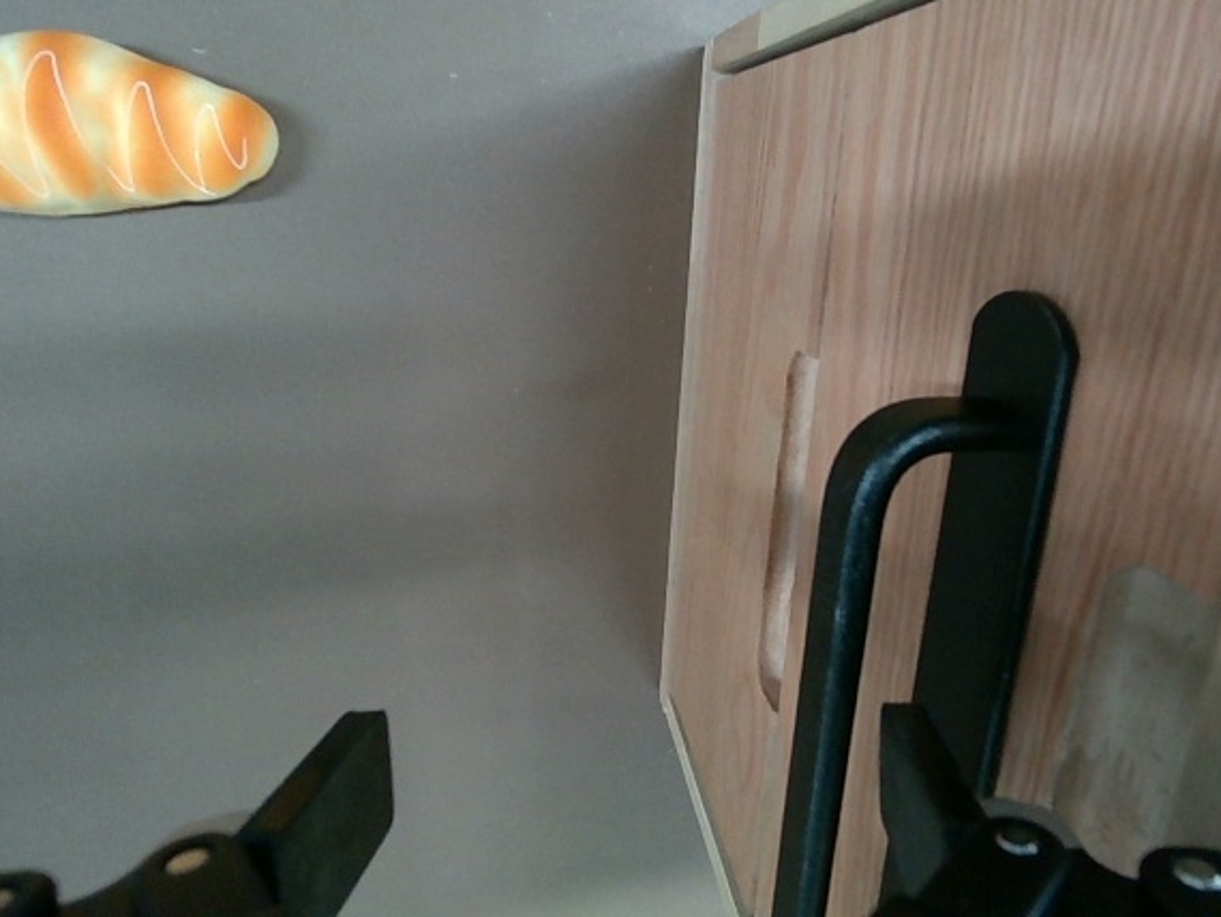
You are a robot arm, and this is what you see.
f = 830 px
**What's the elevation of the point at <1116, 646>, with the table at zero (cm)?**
29.5cm

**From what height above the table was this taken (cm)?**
39.0cm

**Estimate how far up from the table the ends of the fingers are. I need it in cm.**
24.9cm

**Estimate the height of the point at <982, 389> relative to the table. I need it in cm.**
25.4cm

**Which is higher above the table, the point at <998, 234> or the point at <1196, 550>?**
the point at <1196, 550>

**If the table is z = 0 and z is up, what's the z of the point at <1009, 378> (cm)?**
26.1cm

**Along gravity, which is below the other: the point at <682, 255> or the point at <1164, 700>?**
the point at <682, 255>

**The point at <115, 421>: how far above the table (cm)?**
0.0cm

